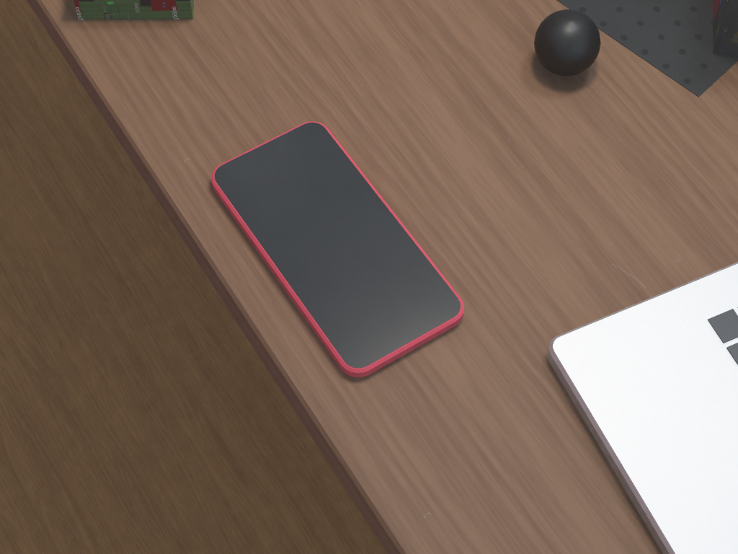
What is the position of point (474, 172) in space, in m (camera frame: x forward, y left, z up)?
(0.842, -0.062, 0.061)

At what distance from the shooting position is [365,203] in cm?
82.0

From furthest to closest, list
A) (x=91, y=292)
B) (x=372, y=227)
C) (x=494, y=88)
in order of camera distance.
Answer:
(x=91, y=292)
(x=494, y=88)
(x=372, y=227)

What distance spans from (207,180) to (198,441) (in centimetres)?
81.2

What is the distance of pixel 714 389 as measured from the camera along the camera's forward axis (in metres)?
0.754

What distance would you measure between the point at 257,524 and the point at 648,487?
887mm

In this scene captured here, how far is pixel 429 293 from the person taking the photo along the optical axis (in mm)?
788

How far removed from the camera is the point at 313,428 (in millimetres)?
768

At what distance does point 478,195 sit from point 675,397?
0.168 m

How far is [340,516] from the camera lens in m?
1.562

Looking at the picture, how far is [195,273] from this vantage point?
5.657 feet

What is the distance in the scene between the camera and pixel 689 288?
0.787 meters

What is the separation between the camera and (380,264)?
2.619 ft

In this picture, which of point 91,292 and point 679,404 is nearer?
point 679,404

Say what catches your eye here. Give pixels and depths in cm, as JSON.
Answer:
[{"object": "ball", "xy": [567, 42], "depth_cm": 84.9}]

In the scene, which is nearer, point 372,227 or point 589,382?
point 589,382

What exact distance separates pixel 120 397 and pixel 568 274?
0.930 m

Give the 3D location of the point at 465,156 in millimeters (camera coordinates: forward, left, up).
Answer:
(848, -57, 71)
